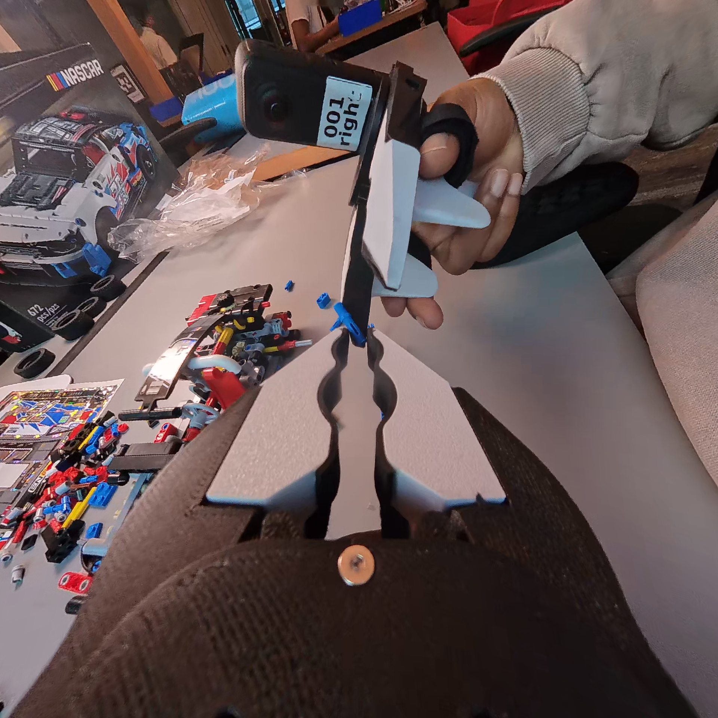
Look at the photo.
Prompt: Work out how far point (229, 73) is from the camera's viewpoint. (Unit: centimetres)
Response: 285.2cm

Prompt: Depth estimate for point (590, 291), please. (Unit: centimetres)
Response: 21.5cm

Prompt: I need to know: is point (43, 626) over 10cm from the camera? Return a boolean.
Response: true

Prompt: For this image, is the camera closer to point (319, 579) or not, when compared with point (399, 535)? Return a boolean.
Response: true

Prompt: Find the distance between point (399, 535) and point (590, 291). (Unit: centimetres)
Response: 20.9cm

Prompt: Does the gap between the lens and point (560, 314) exceed 15cm? Return a boolean.
Response: true

Prompt: Depth estimate for point (40, 525), please. (Unit: centimetres)
Response: 22.8cm

